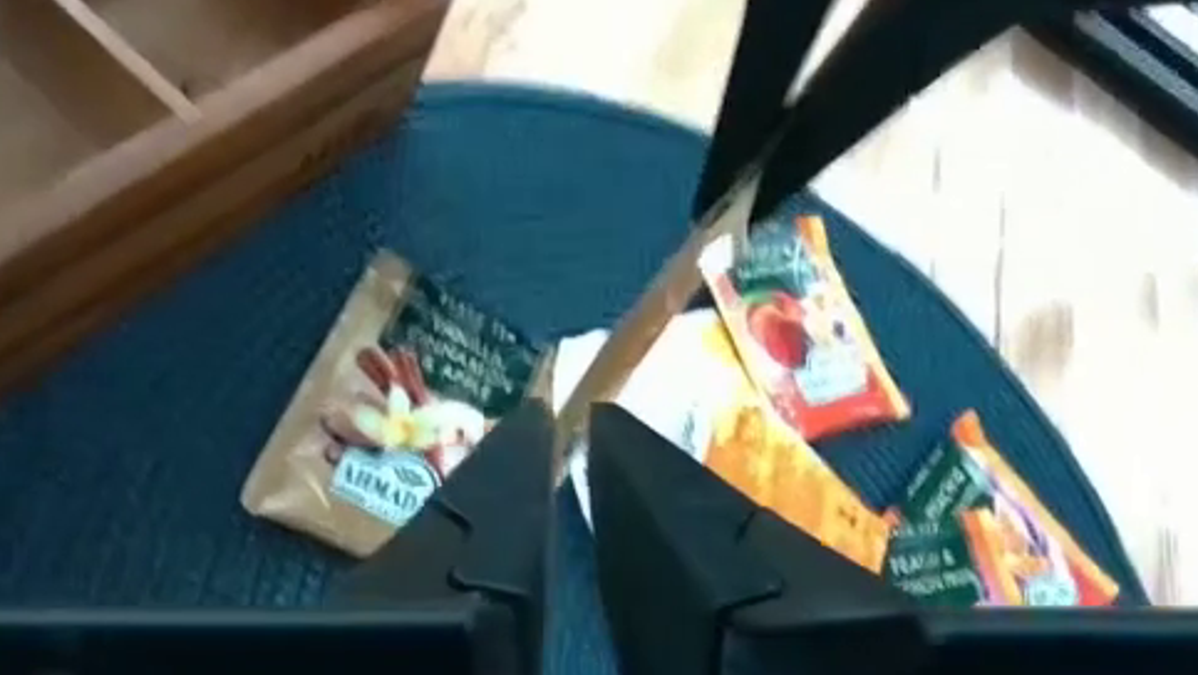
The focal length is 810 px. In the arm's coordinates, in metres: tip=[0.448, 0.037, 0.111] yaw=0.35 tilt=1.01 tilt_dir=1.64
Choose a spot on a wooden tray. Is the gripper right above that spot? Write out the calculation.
Wooden tray: at (6, 125)
Spot straight below the gripper: (389, 608)
Error right in the image: about -0.108 m
Error up in the image: about 0.098 m
Image right, in the arm's axes = (cos(yaw), sin(yaw)) = (cos(0.35), sin(0.35)) = (0.939, 0.343)
Image up, in the arm's axes = (-sin(yaw), cos(yaw)) = (-0.343, 0.939)
Move = error right * image right + error up * image up = -0.108 * (0.939, 0.343) + 0.098 * (-0.343, 0.939) = (-0.135, 0.055) m
New position = tip + move = (0.448, 0.037) + (-0.135, 0.055) = (0.313, 0.092) m
Length of the move = sqrt((-0.135)^2 + 0.055^2) = 0.146 m
Lined up (within 0.02 m)? 0.146 >= 0.02, so no
